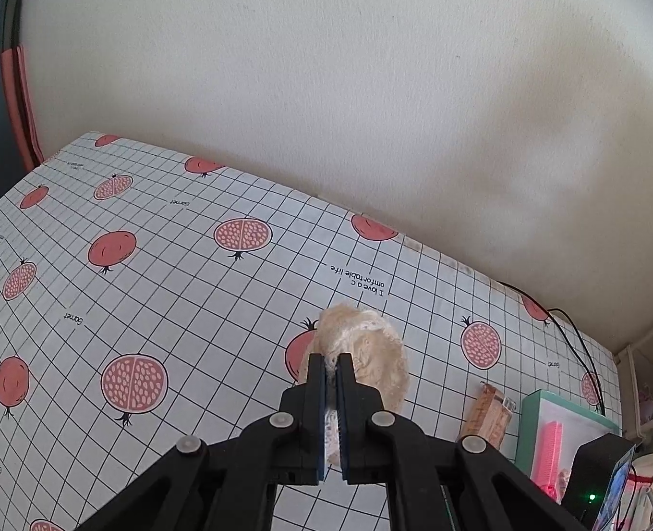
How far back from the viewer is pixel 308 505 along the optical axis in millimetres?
182

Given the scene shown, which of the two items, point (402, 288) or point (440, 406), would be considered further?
point (402, 288)

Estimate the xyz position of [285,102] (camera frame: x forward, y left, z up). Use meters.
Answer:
(0.404, 0.062, 0.253)

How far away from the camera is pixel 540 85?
25.1cm

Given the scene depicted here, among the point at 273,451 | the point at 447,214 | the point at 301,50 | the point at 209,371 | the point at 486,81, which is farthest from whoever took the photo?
the point at 447,214

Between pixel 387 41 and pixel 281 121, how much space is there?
0.690 feet

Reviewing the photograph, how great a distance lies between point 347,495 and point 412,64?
0.48m

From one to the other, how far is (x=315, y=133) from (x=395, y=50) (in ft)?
0.59

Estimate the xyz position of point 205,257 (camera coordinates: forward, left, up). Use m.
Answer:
(0.324, 0.140, 0.010)

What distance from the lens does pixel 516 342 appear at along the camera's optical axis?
13.12 inches

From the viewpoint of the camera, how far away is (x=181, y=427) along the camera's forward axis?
0.20 metres

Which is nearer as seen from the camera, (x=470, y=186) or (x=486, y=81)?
(x=486, y=81)

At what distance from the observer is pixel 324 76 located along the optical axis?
1.178 feet

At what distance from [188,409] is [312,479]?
0.670ft

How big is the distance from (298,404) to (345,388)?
0.65 inches

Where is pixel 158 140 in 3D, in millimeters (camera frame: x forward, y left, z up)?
(525, 363, 278)

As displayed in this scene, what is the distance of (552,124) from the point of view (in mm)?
275

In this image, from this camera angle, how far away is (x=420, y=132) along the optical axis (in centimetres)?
36.6

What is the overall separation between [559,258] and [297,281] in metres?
0.43

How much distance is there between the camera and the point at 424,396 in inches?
10.47

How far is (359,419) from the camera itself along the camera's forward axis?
0.258 feet

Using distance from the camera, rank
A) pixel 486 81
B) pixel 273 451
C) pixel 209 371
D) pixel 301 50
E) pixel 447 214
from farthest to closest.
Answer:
pixel 447 214 → pixel 301 50 → pixel 486 81 → pixel 209 371 → pixel 273 451

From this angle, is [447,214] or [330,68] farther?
[447,214]
